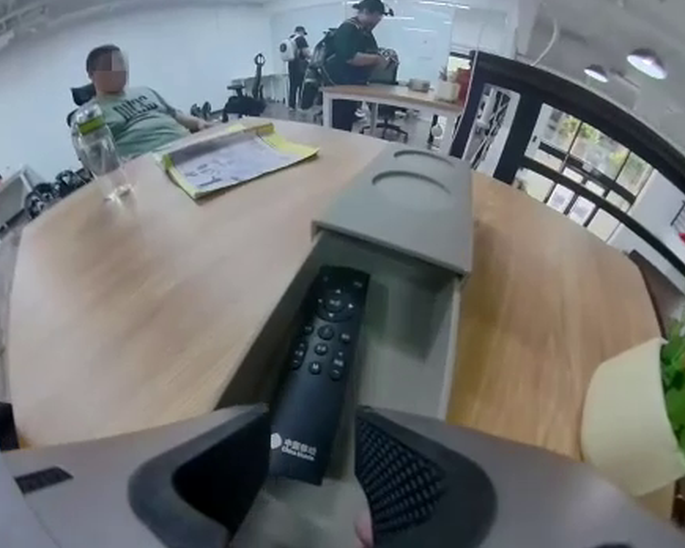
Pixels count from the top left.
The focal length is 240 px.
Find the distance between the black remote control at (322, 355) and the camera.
14.1 centimeters
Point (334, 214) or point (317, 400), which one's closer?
Point (317, 400)
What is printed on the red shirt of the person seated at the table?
The shirt is green, not red.
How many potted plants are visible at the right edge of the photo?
One potted plant.
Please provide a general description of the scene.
A gripper is positioned over an open grey container holding a dark handheld device with buttons, on a light wooden table. A clear bottle, some papers and a pale pot with a green plant are also on or beside the table. In the background, a person sits at the far side while others stand in a bright room with white walls and office chairs.
